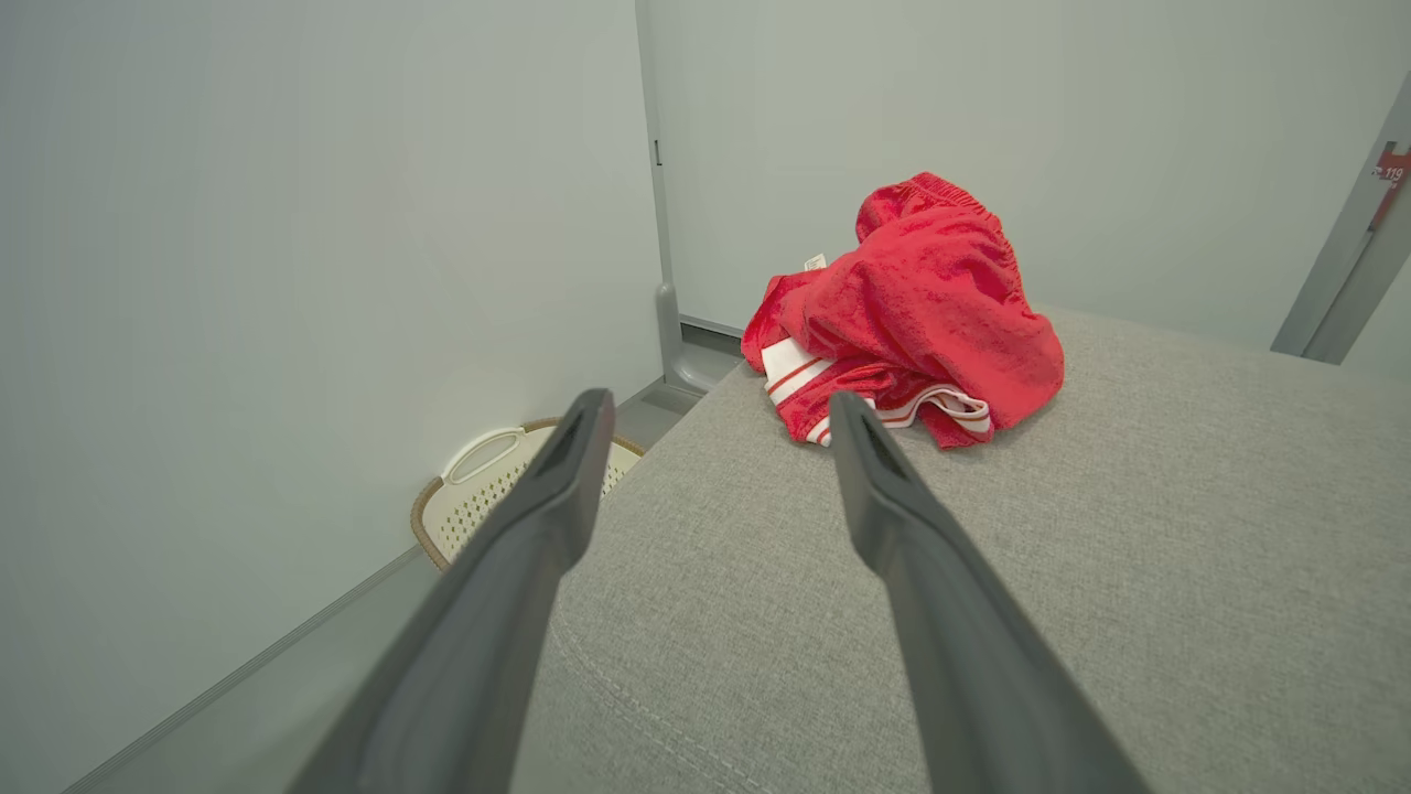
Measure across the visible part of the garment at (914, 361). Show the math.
Actual size ≈ 13.5 cm
Edges: (851, 253), (963, 446)
Apparent size = sqrt((963 - 851)^2 + (446 - 253)^2) = 223 px
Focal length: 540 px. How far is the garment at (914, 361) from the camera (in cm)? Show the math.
Distance = focal length * actual size / apparent size = 540 * 13.5 / 223 = 32.7 cm
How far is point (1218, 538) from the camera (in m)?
0.26
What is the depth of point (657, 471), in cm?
36.0
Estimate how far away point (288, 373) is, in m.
0.48
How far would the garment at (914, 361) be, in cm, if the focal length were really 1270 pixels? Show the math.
Distance = focal length * actual size / apparent size = 1270 * 13.5 / 223 = 76.9 cm
